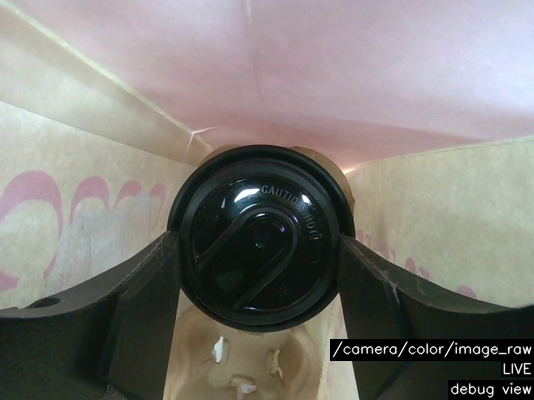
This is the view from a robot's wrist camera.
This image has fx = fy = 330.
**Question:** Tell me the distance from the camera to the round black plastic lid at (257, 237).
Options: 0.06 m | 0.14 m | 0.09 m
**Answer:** 0.14 m

